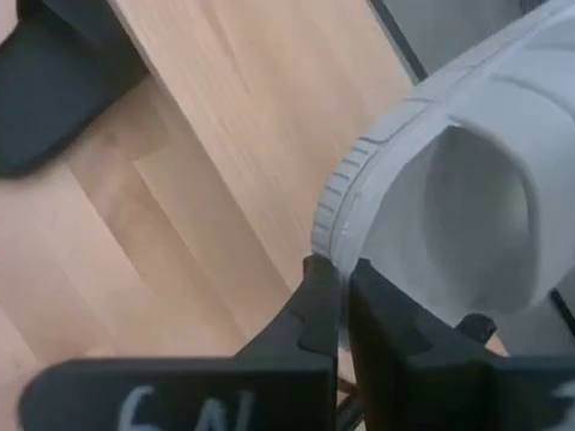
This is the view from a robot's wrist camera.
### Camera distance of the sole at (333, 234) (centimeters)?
The range from the camera to the sole at (333, 234) is 10.1 centimeters.

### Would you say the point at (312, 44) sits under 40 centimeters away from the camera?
Yes

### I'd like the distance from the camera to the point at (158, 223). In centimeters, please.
In camera coordinates, the point at (158, 223) has a depth of 36.6 centimeters.

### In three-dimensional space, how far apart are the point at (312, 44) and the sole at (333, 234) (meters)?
The point at (312, 44) and the sole at (333, 234) sit about 0.236 meters from each other.

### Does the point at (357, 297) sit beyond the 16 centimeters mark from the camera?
No

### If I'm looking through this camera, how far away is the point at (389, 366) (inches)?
The camera sees the point at (389, 366) at a depth of 2.6 inches.

